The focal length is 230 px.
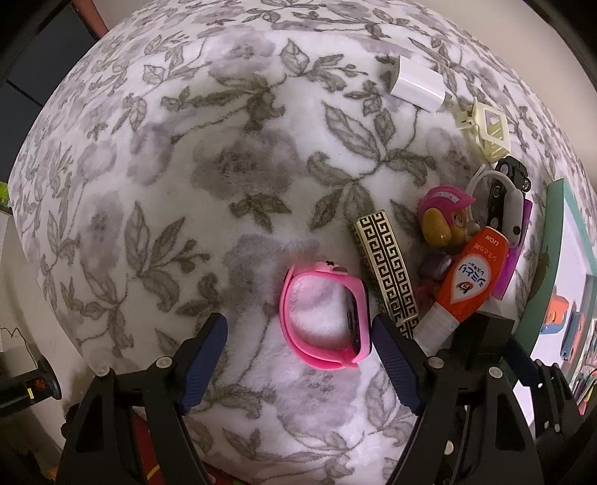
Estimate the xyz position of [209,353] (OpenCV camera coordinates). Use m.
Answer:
(-0.038, 0.042, 0.088)

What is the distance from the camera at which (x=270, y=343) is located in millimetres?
130

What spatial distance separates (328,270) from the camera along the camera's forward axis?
12.0 centimetres

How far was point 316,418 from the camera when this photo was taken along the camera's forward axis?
0.127m

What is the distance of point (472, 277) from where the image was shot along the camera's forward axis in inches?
3.60

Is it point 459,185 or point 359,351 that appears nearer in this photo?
point 359,351

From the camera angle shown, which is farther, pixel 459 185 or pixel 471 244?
pixel 459 185

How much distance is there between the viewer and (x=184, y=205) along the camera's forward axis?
0.135 metres

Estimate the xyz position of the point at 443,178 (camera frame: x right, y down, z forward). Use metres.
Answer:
(0.108, -0.058, 0.139)

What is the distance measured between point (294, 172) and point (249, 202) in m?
0.034

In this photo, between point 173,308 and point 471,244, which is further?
point 173,308

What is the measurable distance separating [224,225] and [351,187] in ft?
0.271

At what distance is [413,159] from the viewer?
0.139 metres

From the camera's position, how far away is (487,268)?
0.087m

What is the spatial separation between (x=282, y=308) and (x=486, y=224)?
17.0cm

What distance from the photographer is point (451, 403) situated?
0.158 ft

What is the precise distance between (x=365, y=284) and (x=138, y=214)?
0.162 meters

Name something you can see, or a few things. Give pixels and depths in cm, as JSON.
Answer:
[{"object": "pink smartwatch", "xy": [327, 317], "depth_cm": 13.2}, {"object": "toy pup", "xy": [446, 216], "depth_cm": 10.7}, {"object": "floral blanket", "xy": [187, 168], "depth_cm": 13.7}, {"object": "gold patterned bar", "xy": [386, 269], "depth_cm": 11.9}]
